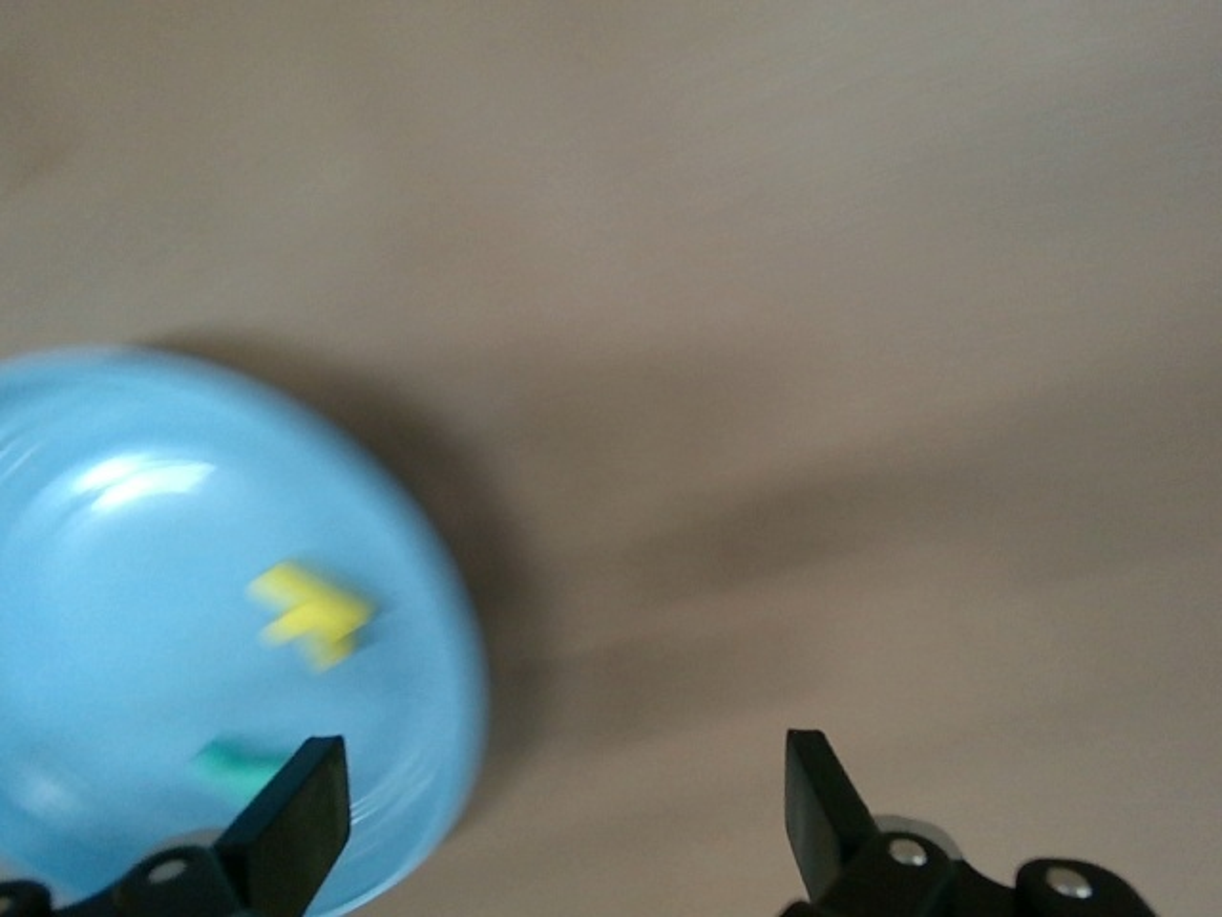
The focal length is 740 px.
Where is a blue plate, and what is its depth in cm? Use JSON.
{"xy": [117, 574], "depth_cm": 23.7}
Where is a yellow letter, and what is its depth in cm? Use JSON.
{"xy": [312, 614], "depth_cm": 23.1}
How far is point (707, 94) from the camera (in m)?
0.193
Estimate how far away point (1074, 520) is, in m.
0.217
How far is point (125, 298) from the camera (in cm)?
21.8
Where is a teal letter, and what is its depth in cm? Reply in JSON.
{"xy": [239, 763], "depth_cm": 25.3}
